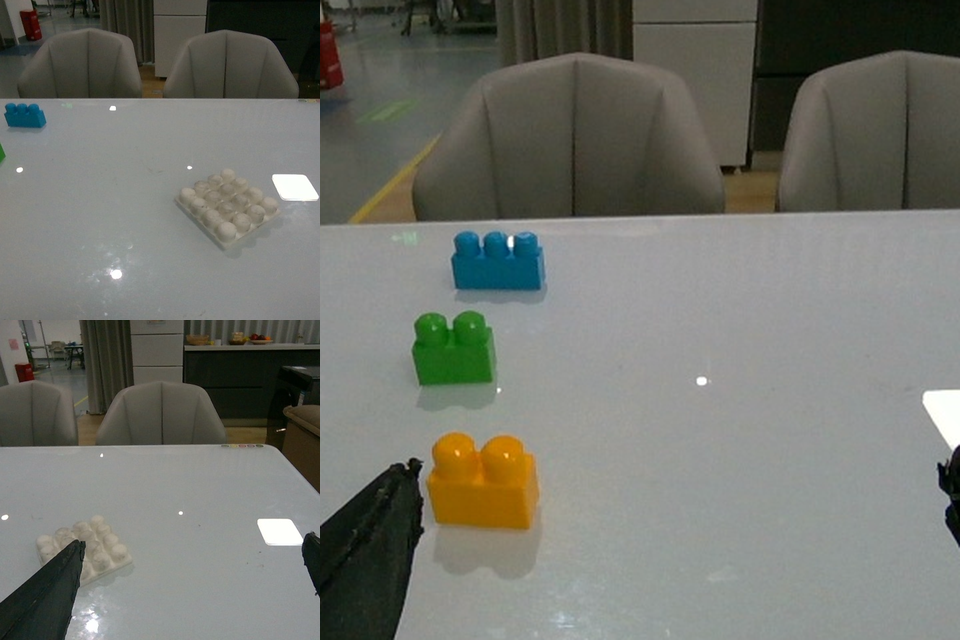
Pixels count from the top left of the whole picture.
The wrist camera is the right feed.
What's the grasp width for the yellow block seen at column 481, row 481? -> 6.9 cm.
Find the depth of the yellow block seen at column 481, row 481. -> 39.8 cm.
